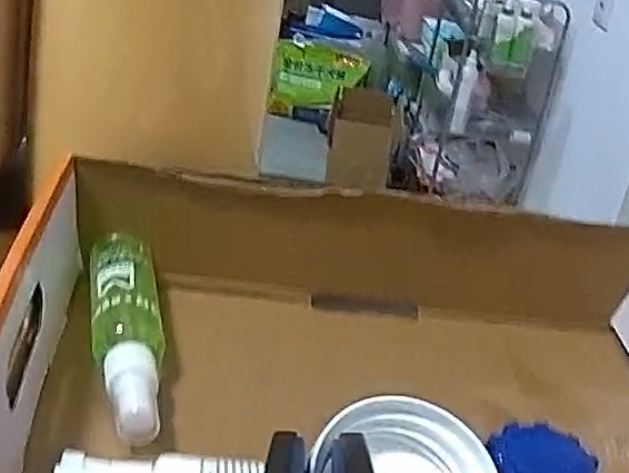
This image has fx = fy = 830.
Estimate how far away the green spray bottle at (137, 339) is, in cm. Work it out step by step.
Physical size ≈ 3.2 cm
Opposite edges: (91, 343), (165, 337)
Apparent size = sqrt((165 - 91)^2 + (343 - 337)^2) = 74 px
Distance = focal length * physical size / apparent size = 830 * 3.2 / 74 = 35.9 cm
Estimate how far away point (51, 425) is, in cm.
32.5
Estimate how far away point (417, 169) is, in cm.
224.5
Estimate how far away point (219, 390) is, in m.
0.367
